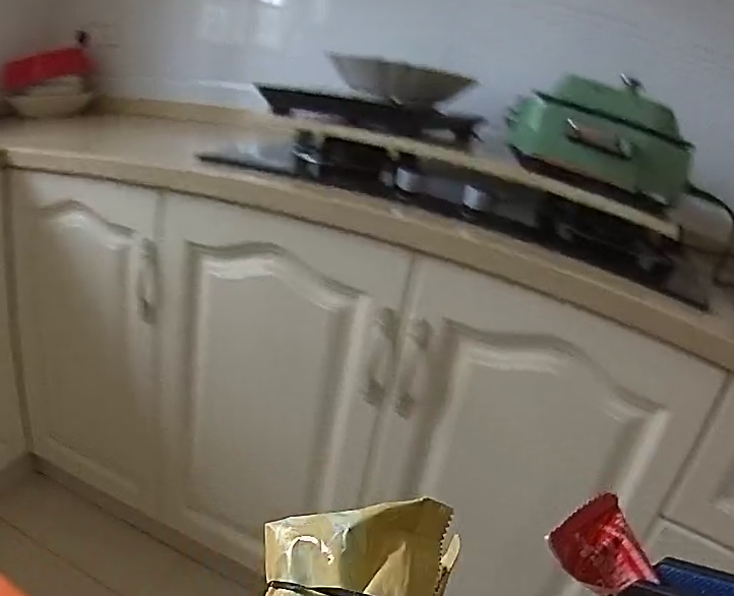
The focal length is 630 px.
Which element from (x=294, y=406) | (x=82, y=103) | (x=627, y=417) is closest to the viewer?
(x=627, y=417)

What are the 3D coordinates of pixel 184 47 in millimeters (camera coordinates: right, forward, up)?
(-403, 1421, 608)

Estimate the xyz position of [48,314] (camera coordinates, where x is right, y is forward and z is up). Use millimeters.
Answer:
(-577, 1109, -4)

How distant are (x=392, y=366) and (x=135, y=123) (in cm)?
85.7

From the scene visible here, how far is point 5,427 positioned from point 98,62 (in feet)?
3.097

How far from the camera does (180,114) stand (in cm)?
146.3

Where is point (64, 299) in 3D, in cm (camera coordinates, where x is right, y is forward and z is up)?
(-52.8, 108.2, 2.0)

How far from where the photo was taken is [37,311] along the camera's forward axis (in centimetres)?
111.6

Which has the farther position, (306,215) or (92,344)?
(92,344)

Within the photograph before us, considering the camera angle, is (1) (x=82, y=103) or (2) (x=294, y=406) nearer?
(2) (x=294, y=406)

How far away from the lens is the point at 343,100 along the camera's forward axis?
92.7cm

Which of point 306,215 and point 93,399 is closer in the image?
point 306,215

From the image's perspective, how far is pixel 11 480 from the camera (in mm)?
1163

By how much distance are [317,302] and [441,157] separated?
0.854ft

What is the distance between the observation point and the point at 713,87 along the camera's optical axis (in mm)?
1032

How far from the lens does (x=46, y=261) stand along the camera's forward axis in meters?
1.072

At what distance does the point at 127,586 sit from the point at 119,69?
1208mm

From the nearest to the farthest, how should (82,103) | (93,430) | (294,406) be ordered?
(294,406) < (93,430) < (82,103)

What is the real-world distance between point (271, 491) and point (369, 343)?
0.336 meters

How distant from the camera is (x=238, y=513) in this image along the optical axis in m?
1.085

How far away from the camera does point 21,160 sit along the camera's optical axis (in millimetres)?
1004

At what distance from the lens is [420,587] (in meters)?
0.110

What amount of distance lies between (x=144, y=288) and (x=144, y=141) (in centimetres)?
29.4
